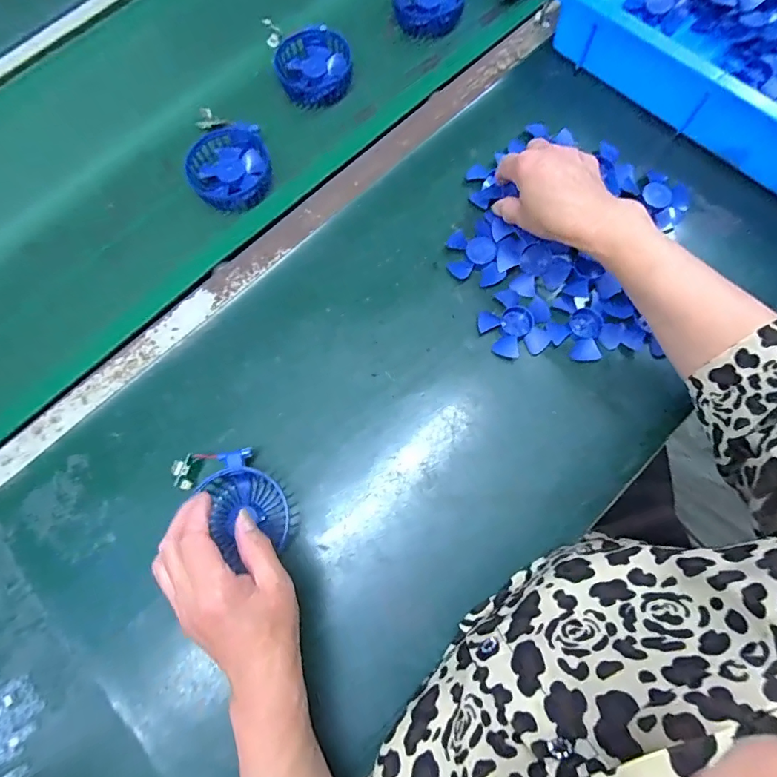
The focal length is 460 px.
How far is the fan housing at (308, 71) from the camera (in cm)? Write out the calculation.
Edges: (313, 25), (313, 108)
Physical size: about 9.9 cm
Size in the image = 108 - 25 = 83 px
Distance from the camera = focal length * physical size / size in the image = 460 * 9.9 / 83 = 54.9 cm
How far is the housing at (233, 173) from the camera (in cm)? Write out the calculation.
Edges: (230, 124), (230, 213)
Physical size: about 9.8 cm
Size in the image = 213 - 124 = 89 px
Distance from the camera = focal length * physical size / size in the image = 460 * 9.8 / 89 = 50.7 cm
